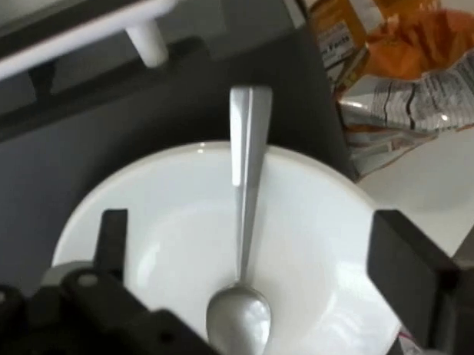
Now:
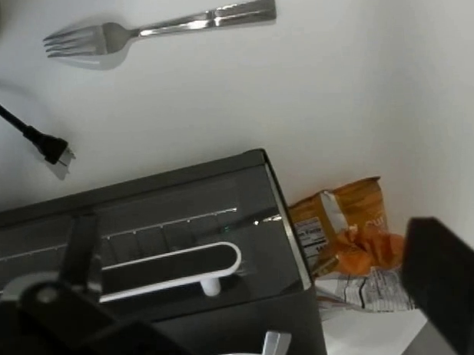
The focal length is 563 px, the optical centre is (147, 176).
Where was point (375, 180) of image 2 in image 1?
out of view
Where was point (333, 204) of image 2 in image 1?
out of view
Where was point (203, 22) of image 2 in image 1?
out of view
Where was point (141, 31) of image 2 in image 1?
out of view
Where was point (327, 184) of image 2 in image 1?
out of view
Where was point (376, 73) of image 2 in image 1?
out of view
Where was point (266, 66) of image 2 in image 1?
out of view
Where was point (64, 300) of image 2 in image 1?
on the gripper
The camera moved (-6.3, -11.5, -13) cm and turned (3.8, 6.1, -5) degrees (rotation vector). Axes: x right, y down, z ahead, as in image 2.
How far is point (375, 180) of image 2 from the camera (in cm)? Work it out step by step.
Same point in image 1: out of view, so can't triangulate
Depth by eye: about 53.2 cm
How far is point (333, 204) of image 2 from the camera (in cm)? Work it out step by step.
Same point in image 1: out of view, so can't triangulate
Depth by eye: about 54.7 cm
